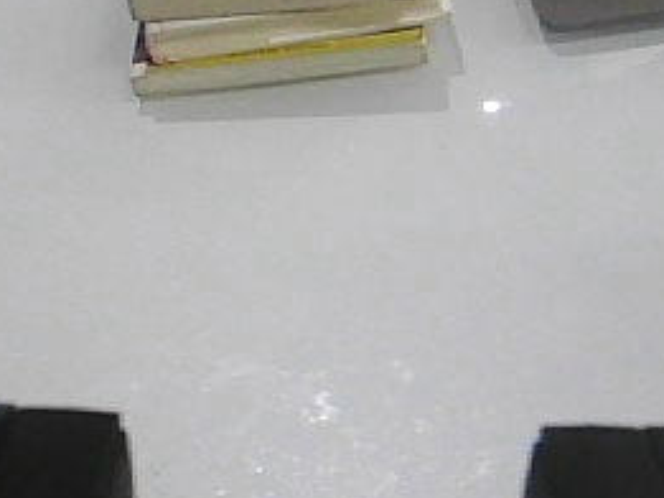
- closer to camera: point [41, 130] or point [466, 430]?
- Point [466, 430] is closer to the camera.
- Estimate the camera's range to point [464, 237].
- That's 54 cm.
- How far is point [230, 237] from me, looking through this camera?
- Roughly 56 cm.
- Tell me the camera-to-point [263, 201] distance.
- It's about 57 cm away.
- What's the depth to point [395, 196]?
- Point [395, 196] sits about 57 cm away.
